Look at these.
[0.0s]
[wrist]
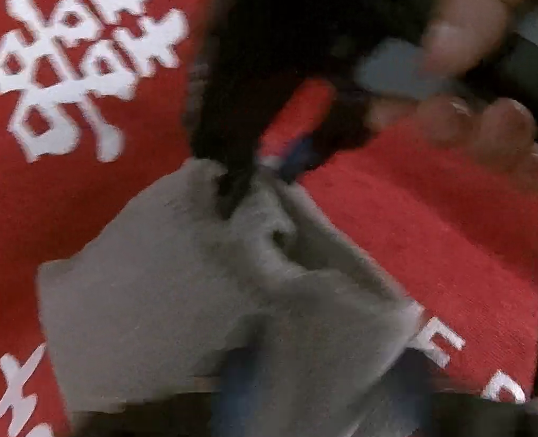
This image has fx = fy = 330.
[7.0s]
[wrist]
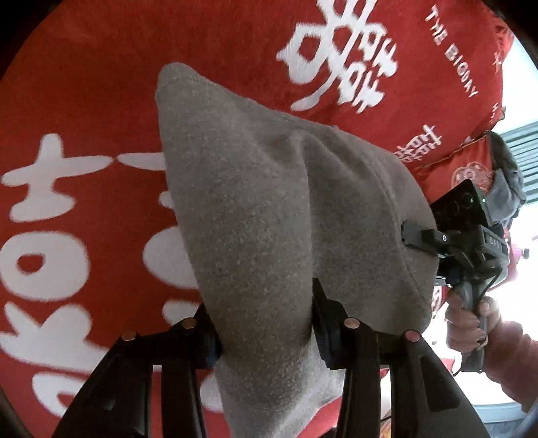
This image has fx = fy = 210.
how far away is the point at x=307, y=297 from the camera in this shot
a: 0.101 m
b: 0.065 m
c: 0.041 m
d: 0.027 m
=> a
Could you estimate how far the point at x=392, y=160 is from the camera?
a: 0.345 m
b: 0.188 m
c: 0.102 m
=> b
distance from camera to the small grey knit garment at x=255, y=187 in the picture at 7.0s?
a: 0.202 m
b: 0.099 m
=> b
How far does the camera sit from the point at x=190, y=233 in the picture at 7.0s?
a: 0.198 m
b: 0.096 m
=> b
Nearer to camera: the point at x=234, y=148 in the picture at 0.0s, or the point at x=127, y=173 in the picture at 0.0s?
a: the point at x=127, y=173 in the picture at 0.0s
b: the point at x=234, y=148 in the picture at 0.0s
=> b
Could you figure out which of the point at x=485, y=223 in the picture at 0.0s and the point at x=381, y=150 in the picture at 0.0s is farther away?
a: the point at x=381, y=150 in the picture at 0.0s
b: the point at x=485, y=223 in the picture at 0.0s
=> a
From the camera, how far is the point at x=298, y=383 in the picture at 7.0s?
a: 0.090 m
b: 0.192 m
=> a
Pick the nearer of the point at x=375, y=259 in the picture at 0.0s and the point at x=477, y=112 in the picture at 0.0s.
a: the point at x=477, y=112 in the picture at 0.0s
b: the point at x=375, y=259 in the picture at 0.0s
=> a
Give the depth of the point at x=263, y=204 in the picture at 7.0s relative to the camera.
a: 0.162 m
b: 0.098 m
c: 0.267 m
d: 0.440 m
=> b
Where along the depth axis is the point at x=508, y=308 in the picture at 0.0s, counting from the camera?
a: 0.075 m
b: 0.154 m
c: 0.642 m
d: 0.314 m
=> b
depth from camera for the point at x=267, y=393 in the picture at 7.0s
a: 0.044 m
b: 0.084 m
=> b
